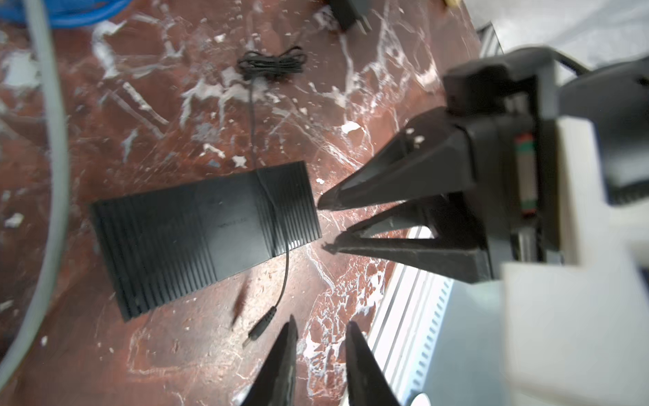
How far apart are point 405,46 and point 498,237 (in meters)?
0.32

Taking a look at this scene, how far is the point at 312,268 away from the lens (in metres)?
0.23

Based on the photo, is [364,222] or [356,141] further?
[356,141]

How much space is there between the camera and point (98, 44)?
14.7cm

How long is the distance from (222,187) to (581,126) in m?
0.18

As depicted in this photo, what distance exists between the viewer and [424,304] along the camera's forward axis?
32.5 centimetres

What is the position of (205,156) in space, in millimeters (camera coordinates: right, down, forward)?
(-93, -33, 179)

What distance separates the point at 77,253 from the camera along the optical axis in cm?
13.8

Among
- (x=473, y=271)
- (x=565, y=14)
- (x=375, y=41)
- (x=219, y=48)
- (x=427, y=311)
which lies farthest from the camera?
(x=565, y=14)

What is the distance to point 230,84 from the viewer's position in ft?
0.63

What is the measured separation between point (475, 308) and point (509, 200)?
404 mm

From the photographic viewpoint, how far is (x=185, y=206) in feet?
0.48

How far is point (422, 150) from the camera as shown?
0.10 meters

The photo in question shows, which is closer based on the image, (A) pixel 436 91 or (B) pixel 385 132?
(B) pixel 385 132

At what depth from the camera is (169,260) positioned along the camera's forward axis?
14.1 centimetres

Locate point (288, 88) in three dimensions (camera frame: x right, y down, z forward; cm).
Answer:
(-3.5, -10.3, 22.4)

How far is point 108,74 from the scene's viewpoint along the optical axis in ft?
0.49

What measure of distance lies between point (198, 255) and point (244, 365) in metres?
0.10

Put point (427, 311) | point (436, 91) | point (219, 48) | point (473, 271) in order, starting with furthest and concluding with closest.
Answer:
1. point (436, 91)
2. point (427, 311)
3. point (219, 48)
4. point (473, 271)

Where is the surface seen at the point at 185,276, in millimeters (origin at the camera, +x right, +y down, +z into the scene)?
(-88, 44, 145)

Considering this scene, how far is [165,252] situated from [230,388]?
119 millimetres

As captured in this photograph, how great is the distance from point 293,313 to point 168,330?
98 mm

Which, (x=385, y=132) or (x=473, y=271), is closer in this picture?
(x=473, y=271)
